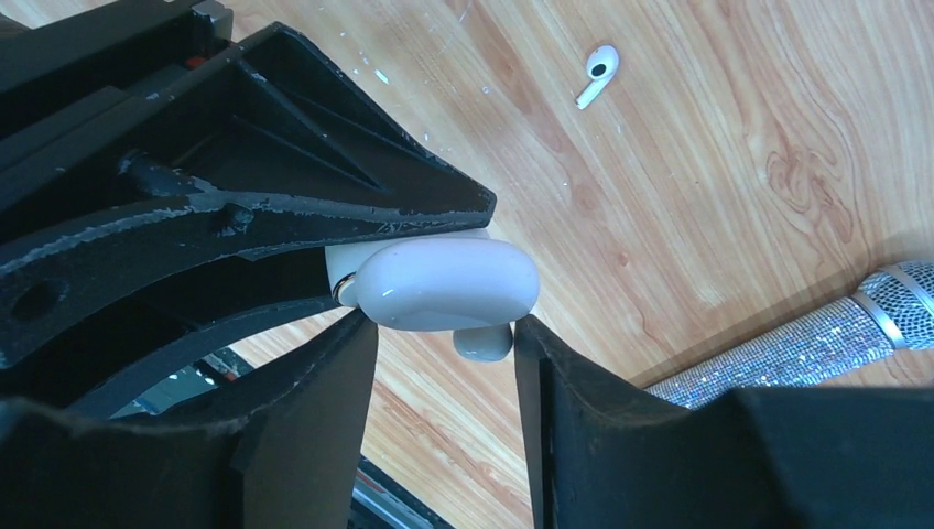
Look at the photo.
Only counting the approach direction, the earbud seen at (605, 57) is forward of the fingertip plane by 0.14 meters.
